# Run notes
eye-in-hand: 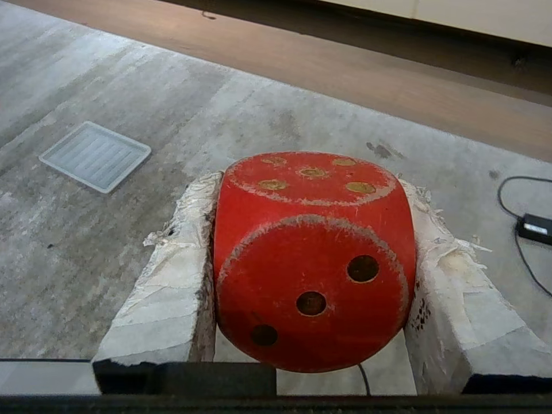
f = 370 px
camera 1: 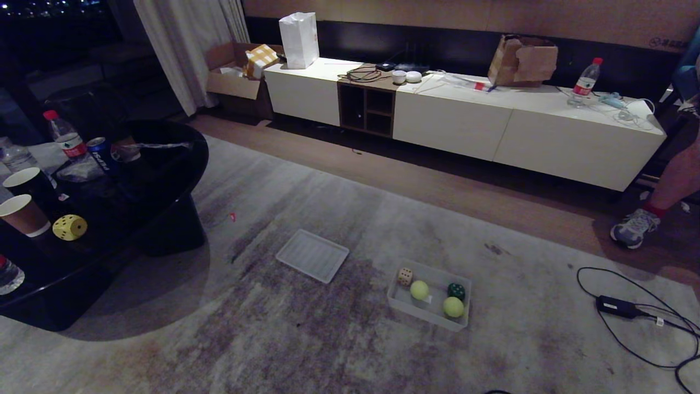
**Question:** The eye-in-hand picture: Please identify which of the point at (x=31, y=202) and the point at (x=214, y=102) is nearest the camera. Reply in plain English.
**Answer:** The point at (x=31, y=202) and the point at (x=214, y=102) differ in depth, and the closer of them is the point at (x=31, y=202).

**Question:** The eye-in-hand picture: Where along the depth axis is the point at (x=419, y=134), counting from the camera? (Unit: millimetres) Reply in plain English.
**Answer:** From the look of it, the point at (x=419, y=134) is 1032 millimetres from the camera.

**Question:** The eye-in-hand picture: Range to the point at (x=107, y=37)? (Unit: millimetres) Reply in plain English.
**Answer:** Looking through the camera, the point at (x=107, y=37) is about 1444 millimetres away.

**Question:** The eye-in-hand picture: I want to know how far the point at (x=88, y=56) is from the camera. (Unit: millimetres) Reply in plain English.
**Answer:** The point at (x=88, y=56) appears at a camera distance of 1364 millimetres.

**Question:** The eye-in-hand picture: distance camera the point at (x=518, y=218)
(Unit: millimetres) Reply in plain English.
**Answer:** The range from the camera to the point at (x=518, y=218) is 854 millimetres.

